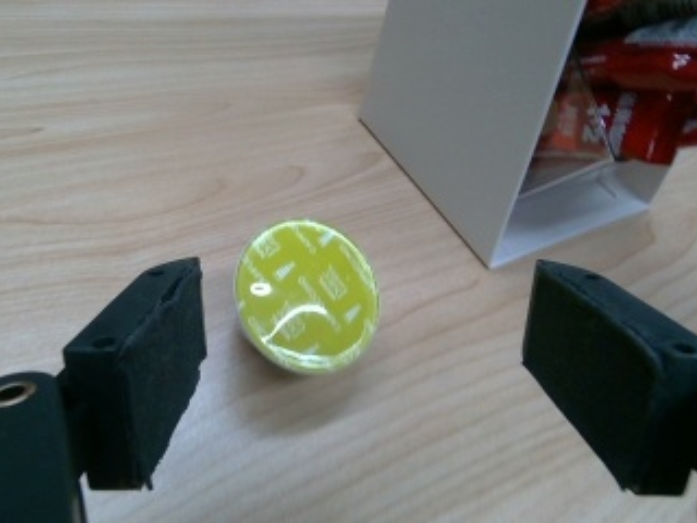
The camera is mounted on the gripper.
Is the pod small enough across to fit a 22 mm opening?
1: No 2: Yes
1

What's the camera's distance to the pod?
1: 67 mm 2: 231 mm 3: 101 mm 4: 153 mm
4

